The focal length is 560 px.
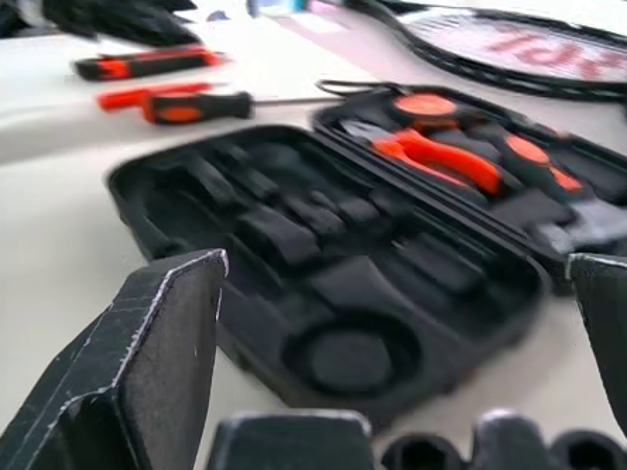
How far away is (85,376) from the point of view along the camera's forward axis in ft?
0.20

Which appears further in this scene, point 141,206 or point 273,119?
point 273,119

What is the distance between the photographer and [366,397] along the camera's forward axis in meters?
0.20

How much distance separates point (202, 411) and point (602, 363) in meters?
0.07

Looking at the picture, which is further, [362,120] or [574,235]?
[362,120]

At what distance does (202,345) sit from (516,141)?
34.0 cm

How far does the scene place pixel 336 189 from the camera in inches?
13.67

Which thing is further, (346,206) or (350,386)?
(346,206)

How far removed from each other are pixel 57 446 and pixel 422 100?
42.6cm

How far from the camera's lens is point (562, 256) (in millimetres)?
279

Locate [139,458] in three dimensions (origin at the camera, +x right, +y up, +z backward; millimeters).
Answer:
(-20, -25, -64)

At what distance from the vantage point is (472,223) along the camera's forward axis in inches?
11.64

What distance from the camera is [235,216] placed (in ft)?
1.09

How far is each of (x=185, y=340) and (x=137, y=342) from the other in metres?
0.01

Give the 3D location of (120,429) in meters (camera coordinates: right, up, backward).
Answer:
(-0.021, -0.021, -0.062)

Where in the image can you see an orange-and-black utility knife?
(148,59)

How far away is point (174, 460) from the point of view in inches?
2.84

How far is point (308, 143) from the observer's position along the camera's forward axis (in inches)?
15.48
